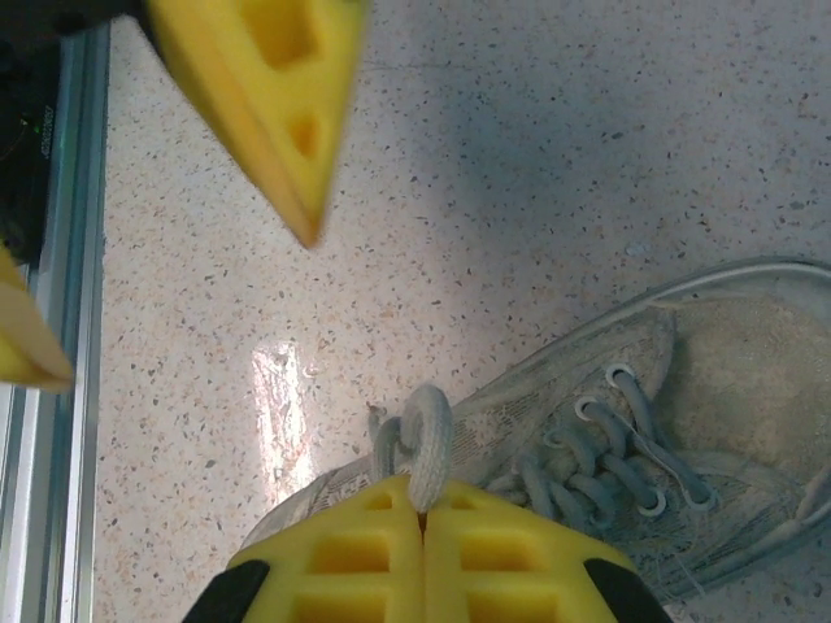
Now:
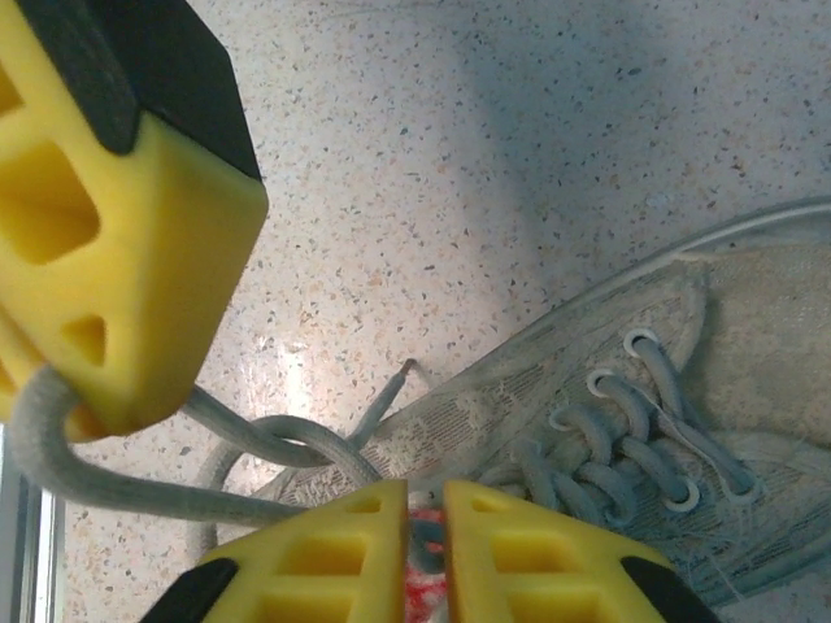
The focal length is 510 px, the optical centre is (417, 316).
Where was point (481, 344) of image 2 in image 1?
[481, 372]
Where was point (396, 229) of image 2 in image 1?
[406, 267]
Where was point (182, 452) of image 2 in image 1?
[207, 465]
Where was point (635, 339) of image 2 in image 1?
[615, 372]
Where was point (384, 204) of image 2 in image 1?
[396, 244]
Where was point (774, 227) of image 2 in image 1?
[729, 282]
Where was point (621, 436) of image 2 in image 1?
[603, 453]
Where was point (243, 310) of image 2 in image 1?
[265, 336]
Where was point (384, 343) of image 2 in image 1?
[395, 369]
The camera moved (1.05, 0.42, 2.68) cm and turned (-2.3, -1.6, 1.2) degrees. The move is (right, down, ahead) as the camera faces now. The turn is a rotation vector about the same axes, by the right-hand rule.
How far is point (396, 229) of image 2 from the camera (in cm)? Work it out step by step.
Same point in image 1: (406, 267)
Lens distortion: small
Corrected for the turn = (406, 267) rotated by (2.3, 1.6, -1.2) degrees = (419, 246)
Disparity in x = 419 − 396 = 23 px
Pixels from centre = 419 − 417 = 2 px
Depth = (focal length × move right − pixels from centre × move ahead) / disparity = (510 × 1.05 − 2 × 2.68) / 23 = (535.5 − 5.36) / 23 = 530.14 / 23 = 23.0 cm
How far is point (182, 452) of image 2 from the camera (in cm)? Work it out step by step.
Same point in image 1: (207, 465)
Lens distortion: small
Corrected for the turn = (207, 465) rotated by (2.3, 1.6, -1.2) degrees = (229, 446)
Disparity in x = 229 − 182 = 47 px
Pixels from centre = 229 − 417 = -188 px
Depth = (focal length × move right − pixels from centre × move ahead) / disparity = (510 × 1.05 − (-188) × 2.68) / 47 = (535.5 − (-503.84)) / 47 = 1039.34 / 47 = 22.1 cm
